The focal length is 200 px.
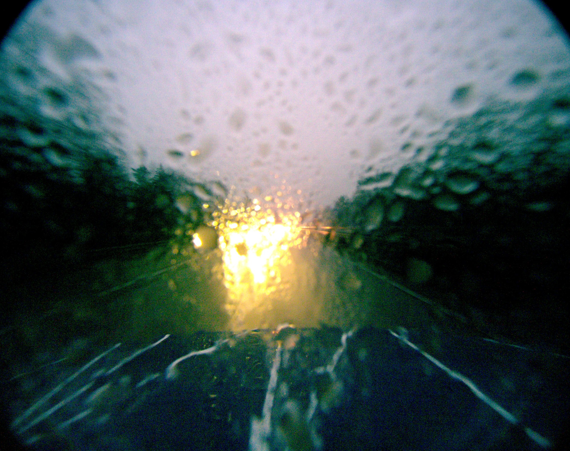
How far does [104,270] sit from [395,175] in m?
69.4

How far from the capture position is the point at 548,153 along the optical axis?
22.6m

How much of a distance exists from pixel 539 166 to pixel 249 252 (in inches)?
1503

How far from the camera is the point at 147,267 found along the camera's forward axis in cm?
922

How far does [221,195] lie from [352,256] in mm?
75102

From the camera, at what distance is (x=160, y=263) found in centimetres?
1008

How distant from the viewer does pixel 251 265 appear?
28.7 ft

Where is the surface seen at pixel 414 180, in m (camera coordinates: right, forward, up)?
(31.01, 48.30, 11.34)

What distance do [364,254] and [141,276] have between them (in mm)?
9337

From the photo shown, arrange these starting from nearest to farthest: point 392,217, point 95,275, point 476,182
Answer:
point 95,275 → point 476,182 → point 392,217

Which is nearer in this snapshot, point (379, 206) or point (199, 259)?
point (199, 259)

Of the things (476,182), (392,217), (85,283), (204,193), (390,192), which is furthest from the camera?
(392,217)

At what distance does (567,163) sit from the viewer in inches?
936

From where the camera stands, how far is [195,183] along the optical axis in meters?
43.2

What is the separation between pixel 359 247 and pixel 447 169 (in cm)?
3151

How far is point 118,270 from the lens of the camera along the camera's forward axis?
8711mm

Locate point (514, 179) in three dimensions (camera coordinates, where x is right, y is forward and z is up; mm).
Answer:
(28427, 24886, 6030)

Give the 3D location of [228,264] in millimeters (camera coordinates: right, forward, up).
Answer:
(-2640, 9167, -1678)

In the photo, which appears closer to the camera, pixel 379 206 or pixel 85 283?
pixel 85 283

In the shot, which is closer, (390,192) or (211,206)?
(211,206)

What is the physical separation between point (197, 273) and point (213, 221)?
22.8 m

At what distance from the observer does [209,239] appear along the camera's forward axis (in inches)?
1105

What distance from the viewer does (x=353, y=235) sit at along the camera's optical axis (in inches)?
602
